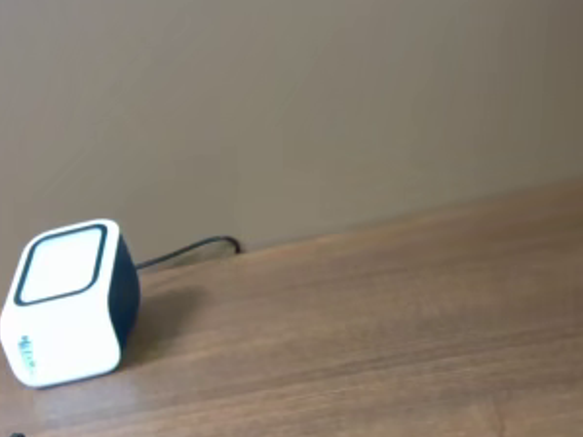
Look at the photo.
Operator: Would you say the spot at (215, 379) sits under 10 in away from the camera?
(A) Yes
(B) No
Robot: B
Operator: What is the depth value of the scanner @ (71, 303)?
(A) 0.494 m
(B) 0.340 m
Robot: A
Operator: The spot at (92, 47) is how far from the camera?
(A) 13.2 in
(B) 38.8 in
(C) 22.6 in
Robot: C
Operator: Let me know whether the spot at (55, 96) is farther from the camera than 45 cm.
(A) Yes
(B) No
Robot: A
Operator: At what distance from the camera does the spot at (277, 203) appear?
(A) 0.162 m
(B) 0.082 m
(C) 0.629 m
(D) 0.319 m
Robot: C
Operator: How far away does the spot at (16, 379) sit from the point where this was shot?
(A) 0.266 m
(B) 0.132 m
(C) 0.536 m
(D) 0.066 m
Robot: C
